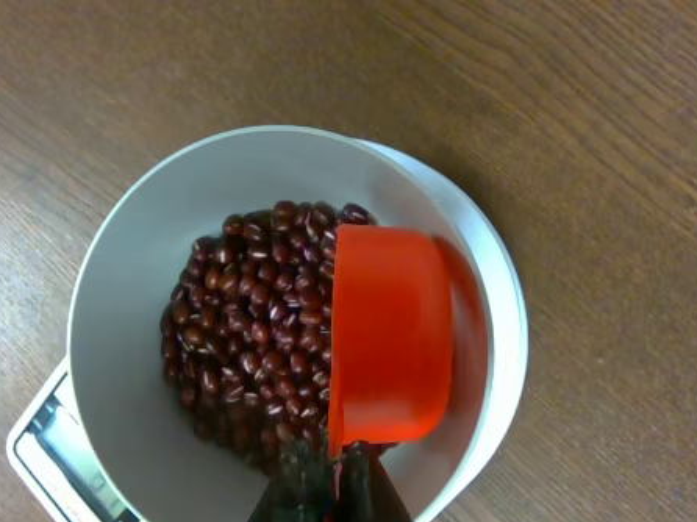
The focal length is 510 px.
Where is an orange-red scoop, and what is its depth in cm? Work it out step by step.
Position in the image: (394, 343)
Endpoints: (331, 340), (451, 344)
Size in the image = sqrt((451 - 331)^2 + (344 - 340)^2) = 120 px
Actual size ≈ 3.0 cm
Distance from the camera = focal length * actual size / size in the image = 510 * 3.0 / 120 = 12.8 cm
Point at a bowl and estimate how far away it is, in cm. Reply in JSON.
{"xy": [189, 486], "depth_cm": 15.4}
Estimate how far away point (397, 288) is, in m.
0.125
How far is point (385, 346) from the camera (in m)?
0.121
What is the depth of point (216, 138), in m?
0.140
